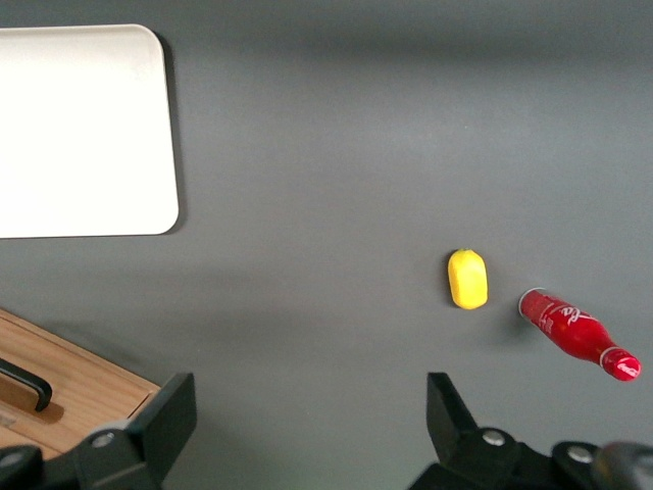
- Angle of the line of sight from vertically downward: 11°
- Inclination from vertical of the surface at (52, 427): 19°
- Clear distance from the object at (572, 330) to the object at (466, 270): 0.06m
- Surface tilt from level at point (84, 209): 0°
